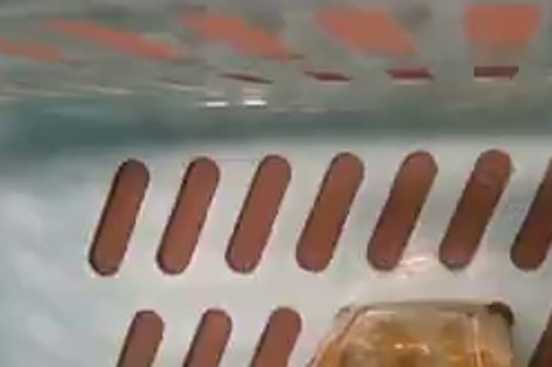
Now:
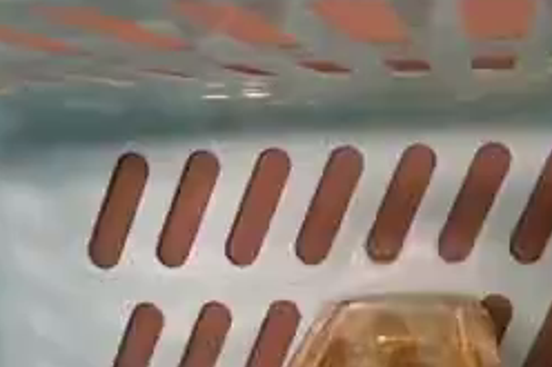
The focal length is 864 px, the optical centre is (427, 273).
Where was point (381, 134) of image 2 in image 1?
[382, 142]
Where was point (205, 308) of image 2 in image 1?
[206, 315]
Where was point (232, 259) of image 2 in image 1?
[233, 266]
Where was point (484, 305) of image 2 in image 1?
[495, 313]
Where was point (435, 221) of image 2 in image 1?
[436, 228]
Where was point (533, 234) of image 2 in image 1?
[534, 241]
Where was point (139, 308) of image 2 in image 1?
[139, 315]
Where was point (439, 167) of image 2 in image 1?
[440, 175]
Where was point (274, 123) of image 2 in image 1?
[275, 131]
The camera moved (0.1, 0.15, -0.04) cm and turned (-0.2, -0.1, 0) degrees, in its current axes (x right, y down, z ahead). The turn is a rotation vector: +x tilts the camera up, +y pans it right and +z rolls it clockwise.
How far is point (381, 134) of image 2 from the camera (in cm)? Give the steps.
Match in image 1: (382, 142)
Lens distortion: small
With the camera's turn undone = (382, 142) rotated by (0.2, 0.1, 0) degrees = (383, 139)
Shift in y = 139 − 134 = 5 px, too small to triangulate
Depth by eye ≈ 25.6 cm
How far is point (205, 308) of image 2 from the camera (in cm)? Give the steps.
Match in image 1: (206, 315)
Lens distortion: small
With the camera's turn undone = (206, 315) rotated by (0.2, 0.1, 0) degrees = (208, 312)
Shift in y = 312 − 308 = 4 px, too small to triangulate
Depth by eye ≈ 27.1 cm
